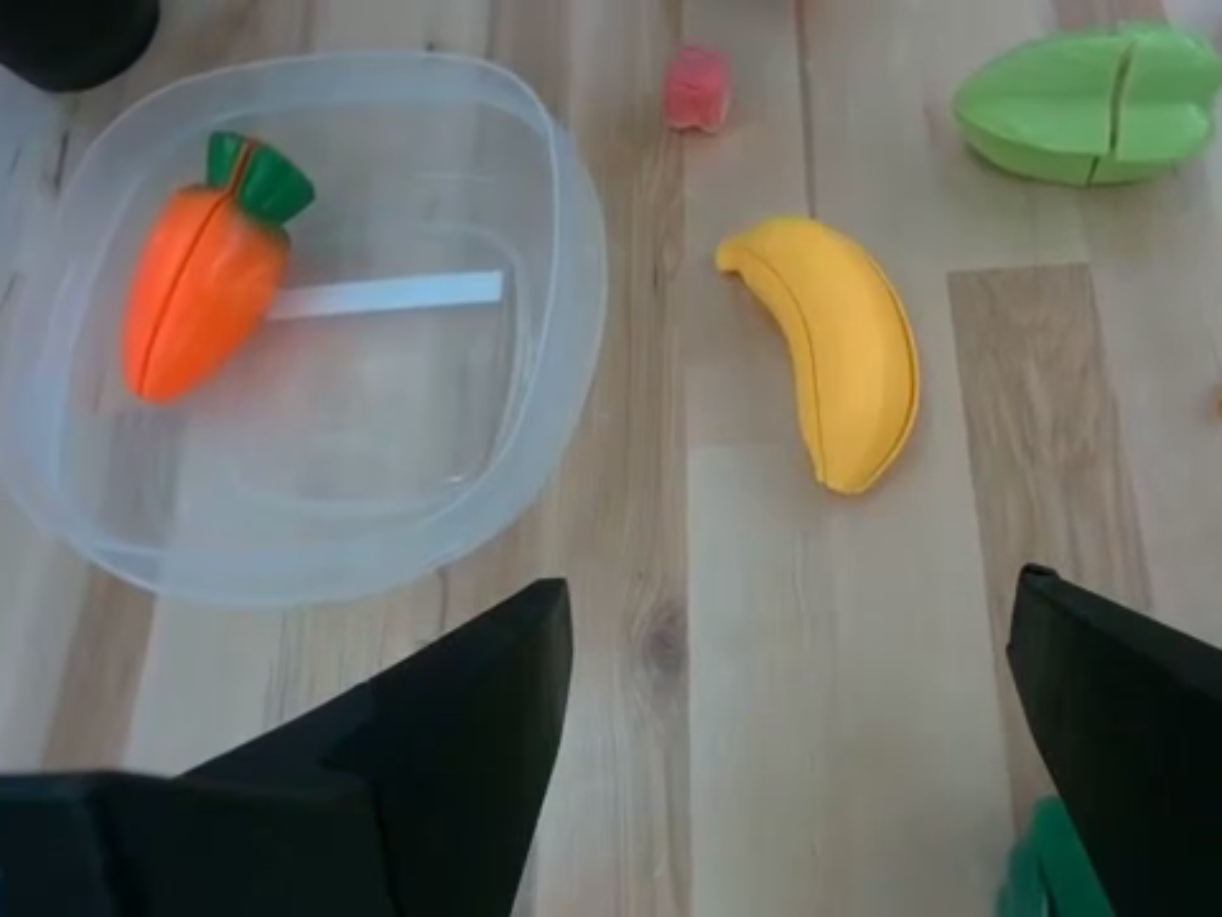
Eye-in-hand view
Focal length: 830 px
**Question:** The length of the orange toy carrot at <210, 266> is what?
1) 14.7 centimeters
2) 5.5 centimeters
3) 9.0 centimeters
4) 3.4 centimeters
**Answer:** 3

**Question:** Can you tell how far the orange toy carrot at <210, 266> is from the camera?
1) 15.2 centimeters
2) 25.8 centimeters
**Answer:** 2

